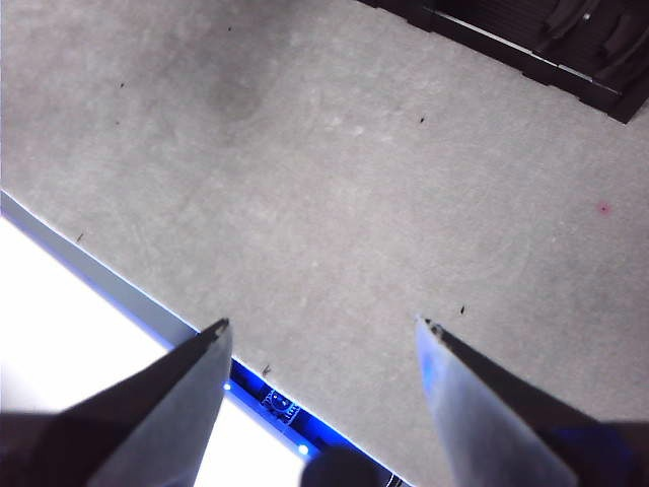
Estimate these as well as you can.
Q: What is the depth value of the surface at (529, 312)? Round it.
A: About 35 centimetres
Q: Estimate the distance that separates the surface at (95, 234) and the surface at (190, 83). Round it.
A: About 17 centimetres
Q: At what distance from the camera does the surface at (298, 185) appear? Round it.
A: About 40 centimetres
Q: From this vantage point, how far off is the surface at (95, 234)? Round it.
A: About 43 centimetres
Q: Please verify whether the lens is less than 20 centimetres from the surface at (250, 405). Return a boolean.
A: False
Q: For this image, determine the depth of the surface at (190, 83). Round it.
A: About 45 centimetres
